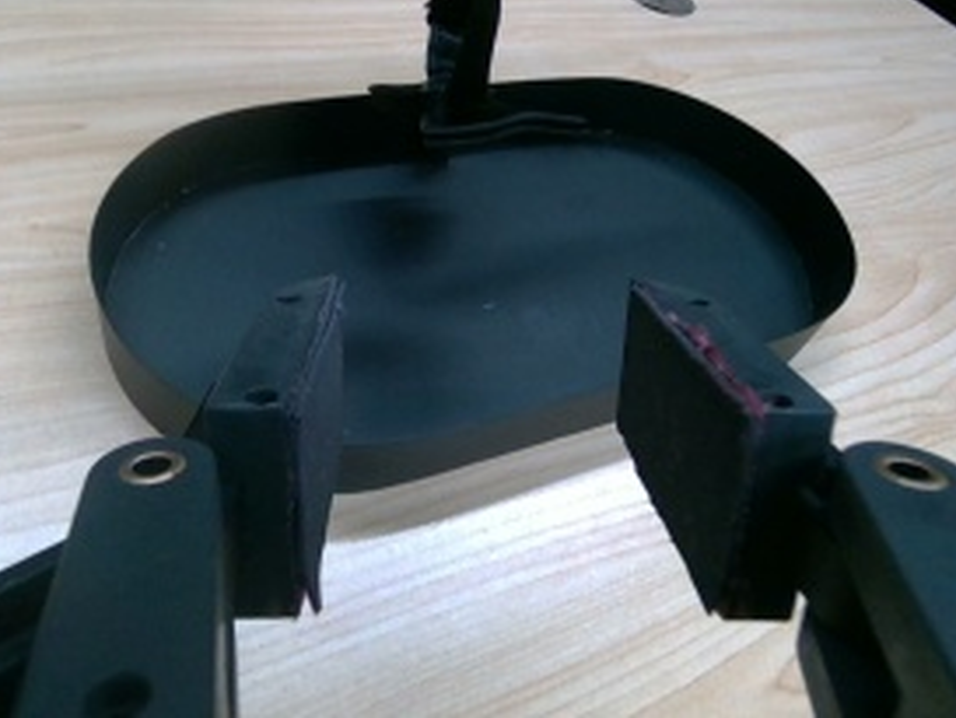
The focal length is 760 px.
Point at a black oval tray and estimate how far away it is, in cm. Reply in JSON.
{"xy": [488, 246], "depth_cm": 30.6}
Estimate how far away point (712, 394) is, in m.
0.079
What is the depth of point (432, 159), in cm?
33.8
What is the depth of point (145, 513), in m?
0.062
